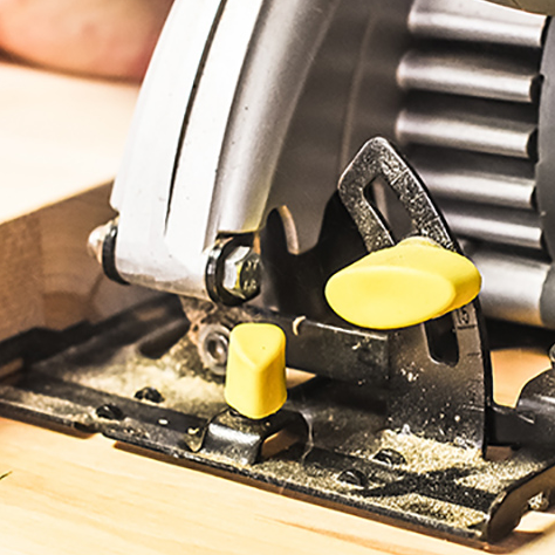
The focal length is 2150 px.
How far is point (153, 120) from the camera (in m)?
0.63
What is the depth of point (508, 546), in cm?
56.7
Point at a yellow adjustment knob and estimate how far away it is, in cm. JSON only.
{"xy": [403, 285], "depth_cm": 56.2}
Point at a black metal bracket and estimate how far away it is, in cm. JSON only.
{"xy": [354, 397], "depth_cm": 63.9}
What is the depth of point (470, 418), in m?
0.60
